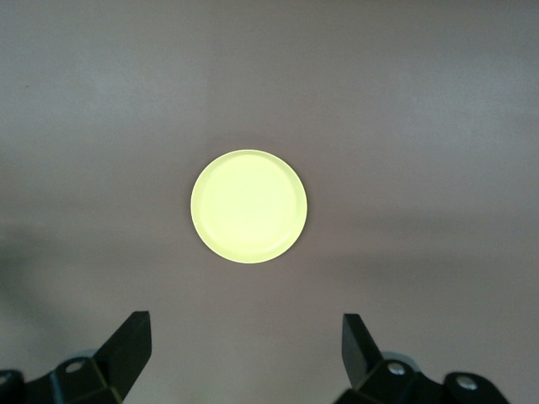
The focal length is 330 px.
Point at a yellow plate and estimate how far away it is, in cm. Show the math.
Position in the image: (249, 207)
Endpoints: (190, 206), (306, 206)
Apparent span = 306 − 190 = 116 px
Real span ≈ 18.5 cm
Depth = focal length × real span ÷ apparent span = 330 × 18.5 ÷ 116 = 52.6 cm
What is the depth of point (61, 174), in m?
0.52
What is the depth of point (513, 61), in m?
0.48
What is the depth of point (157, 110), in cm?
50.0
